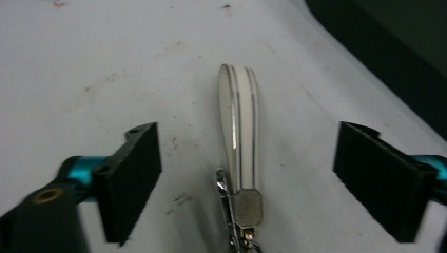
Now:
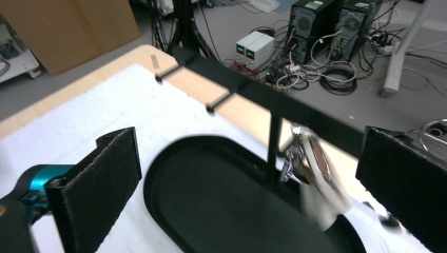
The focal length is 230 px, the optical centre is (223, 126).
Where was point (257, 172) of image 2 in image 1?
out of view
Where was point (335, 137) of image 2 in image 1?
moved
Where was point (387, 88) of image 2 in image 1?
out of view
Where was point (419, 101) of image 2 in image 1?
out of view
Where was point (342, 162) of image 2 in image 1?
out of view
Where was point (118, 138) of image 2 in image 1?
on the gripper
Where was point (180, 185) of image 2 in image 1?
out of view
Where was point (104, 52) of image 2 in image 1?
out of view
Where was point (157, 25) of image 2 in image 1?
out of view
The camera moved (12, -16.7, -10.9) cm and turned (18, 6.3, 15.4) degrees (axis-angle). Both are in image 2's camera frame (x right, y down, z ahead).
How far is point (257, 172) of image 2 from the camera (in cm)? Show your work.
Match in image 1: out of view, so can't triangulate
Estimated depth ≈ 33.9 cm
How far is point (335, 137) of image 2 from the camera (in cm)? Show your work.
Match in image 1: it moved, so can't triangulate
Estimated depth ≈ 16.0 cm
